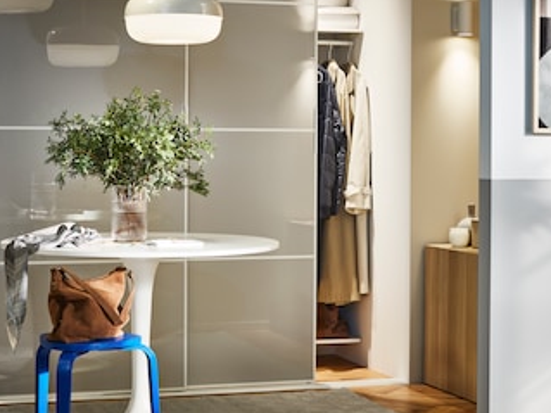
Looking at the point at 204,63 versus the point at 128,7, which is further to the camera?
the point at 204,63

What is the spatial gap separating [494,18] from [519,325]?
1.04 metres

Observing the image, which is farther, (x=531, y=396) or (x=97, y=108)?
(x=97, y=108)

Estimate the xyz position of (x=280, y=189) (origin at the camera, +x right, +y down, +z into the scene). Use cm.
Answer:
(2, -8, 588)

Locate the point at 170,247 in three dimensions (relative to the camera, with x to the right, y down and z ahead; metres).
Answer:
(-0.37, 0.15, 4.44)

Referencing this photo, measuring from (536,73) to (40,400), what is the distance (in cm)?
207

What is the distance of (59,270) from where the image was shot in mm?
4434

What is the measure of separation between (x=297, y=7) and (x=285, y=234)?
1056 millimetres

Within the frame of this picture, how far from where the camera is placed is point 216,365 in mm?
5840

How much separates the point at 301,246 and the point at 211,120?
2.40ft

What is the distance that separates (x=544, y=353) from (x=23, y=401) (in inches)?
95.9

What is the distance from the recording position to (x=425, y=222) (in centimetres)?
604

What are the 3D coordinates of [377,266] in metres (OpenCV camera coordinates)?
(0.50, 0.30, 6.24)

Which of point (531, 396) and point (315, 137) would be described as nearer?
point (531, 396)

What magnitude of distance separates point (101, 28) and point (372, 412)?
2055mm

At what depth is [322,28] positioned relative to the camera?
625 cm

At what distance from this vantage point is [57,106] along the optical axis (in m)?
5.57

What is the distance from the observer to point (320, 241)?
20.9 ft

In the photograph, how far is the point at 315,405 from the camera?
5567mm

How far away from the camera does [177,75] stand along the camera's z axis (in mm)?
5724

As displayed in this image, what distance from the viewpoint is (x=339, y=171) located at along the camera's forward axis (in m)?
6.19
